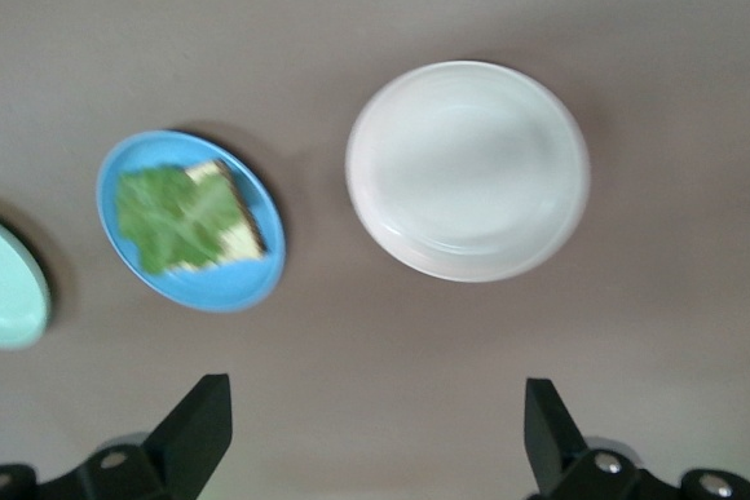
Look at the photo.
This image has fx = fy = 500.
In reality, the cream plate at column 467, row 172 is 8.0 inches wide.
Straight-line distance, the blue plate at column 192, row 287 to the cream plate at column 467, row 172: 12.6 inches.
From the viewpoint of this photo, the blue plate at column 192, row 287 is 20.9 inches away.
